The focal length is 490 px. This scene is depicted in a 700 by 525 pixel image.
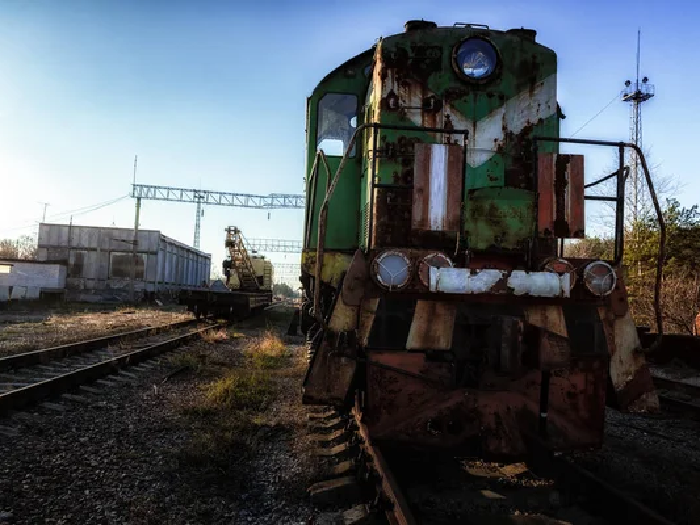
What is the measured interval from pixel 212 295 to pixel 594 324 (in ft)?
48.7

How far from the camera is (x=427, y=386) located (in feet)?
10.7

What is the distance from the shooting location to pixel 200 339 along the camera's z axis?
39.6 feet

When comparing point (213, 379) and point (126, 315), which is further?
point (126, 315)

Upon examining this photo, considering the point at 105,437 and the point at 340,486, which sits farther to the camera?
the point at 105,437

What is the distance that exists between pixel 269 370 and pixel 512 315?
558cm

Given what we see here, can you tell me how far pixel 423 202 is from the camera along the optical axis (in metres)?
3.55

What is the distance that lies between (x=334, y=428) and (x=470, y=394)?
1.83 m

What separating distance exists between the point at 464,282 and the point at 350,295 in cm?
76

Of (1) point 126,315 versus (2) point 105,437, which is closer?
(2) point 105,437

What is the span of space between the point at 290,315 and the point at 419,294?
21729 mm

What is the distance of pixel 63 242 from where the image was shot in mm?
27587

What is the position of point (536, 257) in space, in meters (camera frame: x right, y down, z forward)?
(1.42, -0.04, 3.75)

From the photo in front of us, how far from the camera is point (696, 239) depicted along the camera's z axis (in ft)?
62.3

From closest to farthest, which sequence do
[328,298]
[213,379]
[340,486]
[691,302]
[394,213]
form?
1. [340,486]
2. [394,213]
3. [328,298]
4. [213,379]
5. [691,302]

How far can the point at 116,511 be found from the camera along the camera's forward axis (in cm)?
305

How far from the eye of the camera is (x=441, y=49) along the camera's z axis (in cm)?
442

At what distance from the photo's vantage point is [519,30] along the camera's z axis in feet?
15.0

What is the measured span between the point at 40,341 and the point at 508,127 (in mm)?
10291

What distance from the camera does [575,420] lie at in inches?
131

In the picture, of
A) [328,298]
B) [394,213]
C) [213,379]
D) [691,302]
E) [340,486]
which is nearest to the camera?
[340,486]

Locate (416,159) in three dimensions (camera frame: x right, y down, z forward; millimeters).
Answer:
(487, -750, 3585)

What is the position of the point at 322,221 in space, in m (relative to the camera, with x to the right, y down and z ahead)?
(-0.20, -0.29, 3.48)
